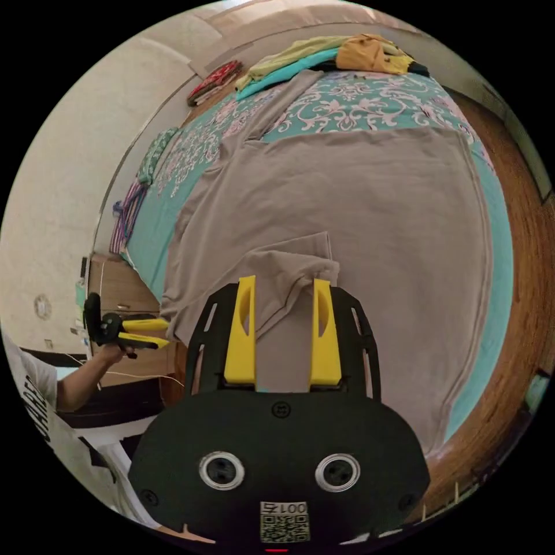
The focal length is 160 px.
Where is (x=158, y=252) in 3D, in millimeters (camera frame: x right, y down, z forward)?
(-463, -116, 517)

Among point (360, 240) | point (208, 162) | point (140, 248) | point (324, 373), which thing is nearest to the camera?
point (324, 373)

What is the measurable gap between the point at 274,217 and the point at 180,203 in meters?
0.444

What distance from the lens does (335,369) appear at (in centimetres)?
6.2

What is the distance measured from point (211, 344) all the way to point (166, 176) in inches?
43.58

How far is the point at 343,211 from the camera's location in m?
0.198

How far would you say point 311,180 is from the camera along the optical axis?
227 millimetres

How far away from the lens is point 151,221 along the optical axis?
66.1cm

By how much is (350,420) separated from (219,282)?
28.3cm

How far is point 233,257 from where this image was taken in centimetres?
28.6

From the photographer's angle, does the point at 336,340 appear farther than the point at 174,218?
No

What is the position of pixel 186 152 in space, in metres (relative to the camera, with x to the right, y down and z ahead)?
(-0.478, -0.671, 0.597)

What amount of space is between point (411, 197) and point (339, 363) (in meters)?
0.222

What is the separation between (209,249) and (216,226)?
49 millimetres

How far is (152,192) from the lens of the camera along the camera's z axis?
82.8 centimetres

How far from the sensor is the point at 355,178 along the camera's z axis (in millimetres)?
192

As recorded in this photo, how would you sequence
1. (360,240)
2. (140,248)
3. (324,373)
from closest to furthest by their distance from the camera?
1. (324,373)
2. (360,240)
3. (140,248)

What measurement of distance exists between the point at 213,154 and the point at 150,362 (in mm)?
1740

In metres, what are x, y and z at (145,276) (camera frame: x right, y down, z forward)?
(-0.588, -0.030, 0.578)

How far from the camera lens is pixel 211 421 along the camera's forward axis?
0.039 m

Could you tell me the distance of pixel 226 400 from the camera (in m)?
0.046

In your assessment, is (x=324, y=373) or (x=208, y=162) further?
(x=208, y=162)
